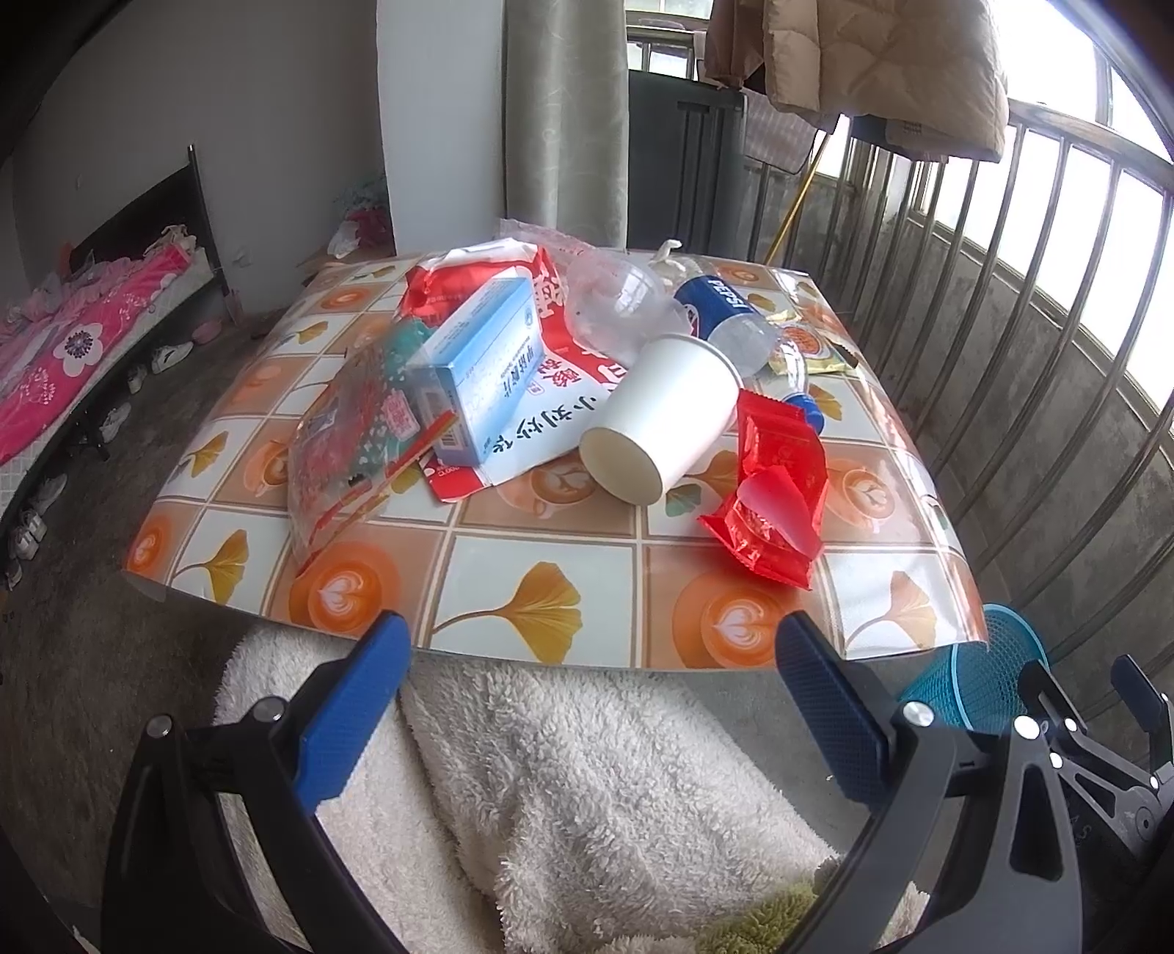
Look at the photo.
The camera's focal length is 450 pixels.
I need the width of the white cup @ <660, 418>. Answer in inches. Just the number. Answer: 2.2
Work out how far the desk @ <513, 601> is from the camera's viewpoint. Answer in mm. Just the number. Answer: 201
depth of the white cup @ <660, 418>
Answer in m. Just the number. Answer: 0.215
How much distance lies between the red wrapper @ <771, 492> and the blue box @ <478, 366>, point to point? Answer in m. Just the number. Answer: 0.167
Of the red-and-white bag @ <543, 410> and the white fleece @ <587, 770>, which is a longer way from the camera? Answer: red-and-white bag
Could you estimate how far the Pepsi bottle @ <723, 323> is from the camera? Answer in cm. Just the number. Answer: 28.8
